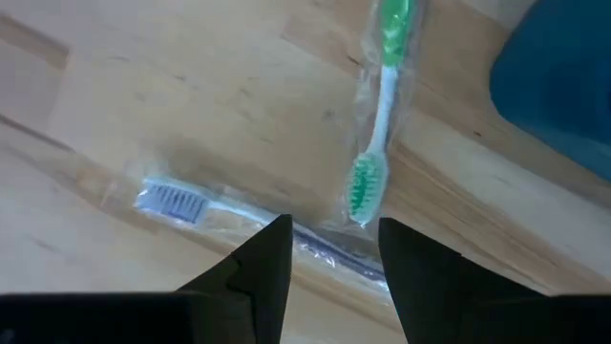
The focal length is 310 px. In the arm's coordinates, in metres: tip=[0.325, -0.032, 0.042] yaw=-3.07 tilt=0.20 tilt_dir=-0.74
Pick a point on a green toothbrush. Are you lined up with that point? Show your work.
Green toothbrush: pixel (376, 143)
Spot straight below the gripper: (340, 201)
Error right in the image ≈ 0.015 m
Error up in the image ≈ 0.027 m
Image right, in the arm's axes = (cos(yaw), sin(yaw)) = (cos(-3.07), sin(-3.07)) = (-0.997, -0.072)
Image up, in the arm's axes = (-sin(yaw), cos(yaw)) = (0.072, -0.997)
Move = error right × image right + error up × image up = 0.015 × (-0.997, -0.072) + 0.027 × (0.072, -0.997) = (-0.013, -0.028) m
Target = tip + move = (0.325, -0.032) + (-0.013, -0.028) = (0.312, -0.060) m
Length of the move = √((-0.013)² + (-0.028)²) = 0.031 m
Lined up (within 0.02 m)? 0.031 ≥ 0.02, so no
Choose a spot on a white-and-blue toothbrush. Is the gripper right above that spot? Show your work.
White-and-blue toothbrush: pixel (178, 203)
Spot straight below the gripper: (340, 201)
Error right in the image ≈ -0.072 m
Error up in the image ≈ 0.002 m
Image right, in the arm's axes = (cos(yaw), sin(yaw)) = (cos(-3.07), sin(-3.07)) = (-0.997, -0.072)
Image up, in the arm's axes = (-sin(yaw), cos(yaw)) = (0.072, -0.997)
Move = error right × image right + error up × image up = -0.072 × (-0.997, -0.072) + 0.002 × (0.072, -0.997) = (0.072, 0.003) m
Target = tip + move = (0.325, -0.032) + (0.072, 0.003) = (0.397, -0.029) m
Length of the move = √(0.072² + 0.003²) = 0.072 m
Lined up (within 0.02 m)? 0.072 ≥ 0.02, so no
